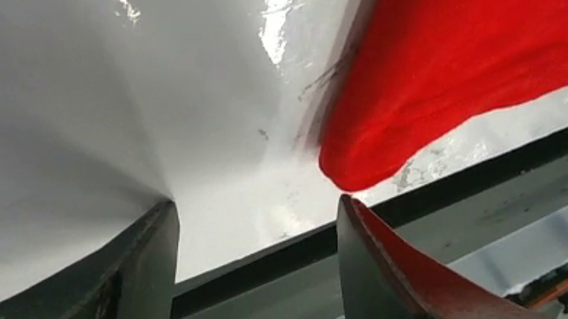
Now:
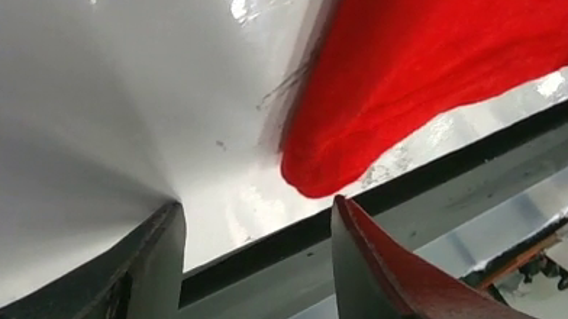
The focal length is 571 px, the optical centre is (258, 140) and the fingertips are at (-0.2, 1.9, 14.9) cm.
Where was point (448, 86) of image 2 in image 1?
[484, 86]
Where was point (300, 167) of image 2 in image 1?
[337, 159]
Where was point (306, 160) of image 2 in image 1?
[343, 153]
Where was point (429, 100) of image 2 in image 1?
[465, 99]
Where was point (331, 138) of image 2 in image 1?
[367, 131]
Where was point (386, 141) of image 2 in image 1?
[421, 139]
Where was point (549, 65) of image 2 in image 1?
out of view
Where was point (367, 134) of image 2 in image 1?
[403, 129]
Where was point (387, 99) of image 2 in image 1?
[423, 95]
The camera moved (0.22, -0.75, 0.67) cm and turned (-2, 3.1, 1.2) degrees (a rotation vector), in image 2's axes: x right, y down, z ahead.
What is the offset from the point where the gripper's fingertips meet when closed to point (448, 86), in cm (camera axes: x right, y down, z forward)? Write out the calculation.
In image 1: (484, 86)
Lens distortion: small
With the camera's turn undone = (484, 86) rotated by (2, -3.1, -1.2) degrees = (448, 63)
Disparity in y = 63 - 86 = -23 px
Pixels from centre = 63 - 140 = -77 px
Depth = (focal length * move down - pixels from centre * move ahead) / disparity = (571 * (-0.75) - (-77) * 0.67) / (-23) = (-428.25 - (-51.59)) / (-23) = -376.66 / (-23) = 16.4 cm
Right of the camera = (x - centre x) * depth / focal length = (448 - 258) * 16.4 / 571 = 5.5 cm
Down from the camera = (y - centre y) * depth / focal length = (86 - 140) * 16.4 / 571 = -1.6 cm
Offset = (right, down, depth) - fingertips = (5.5, -1.6, 16.4) - (-0.2, 1.9, 14.9) = (5.7, -3.5, 1.5) cm
Between the fingers? no
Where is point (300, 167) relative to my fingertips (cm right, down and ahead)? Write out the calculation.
In image 1: (337, 159)
Lens distortion: small
With the camera's turn undone = (337, 159) rotated by (2, -3.1, -1.2) degrees = (306, 138)
Disparity in y = 138 - 167 = -29 px
Pixels from centre = 138 - 140 = -2 px
Depth = (focal length * move down - pixels from centre * move ahead) / disparity = (571 * (-0.75) - (-2) * 0.67) / (-29) = (-428.25 - (-1.34)) / (-29) = -426.91 / (-29) = 14.7 cm
Right of the camera = (x - centre x) * depth / focal length = (300 - 258) * 14.7 / 571 = 1.1 cm
Down from the camera = (y - centre y) * depth / focal length = (167 - 140) * 14.7 / 571 = 0.7 cm
Offset = (right, down, depth) - fingertips = (1.1, 0.7, 14.7) - (-0.2, 1.9, 14.9) = (1.3, -1.2, -0.2) cm
Between the fingers? maybe
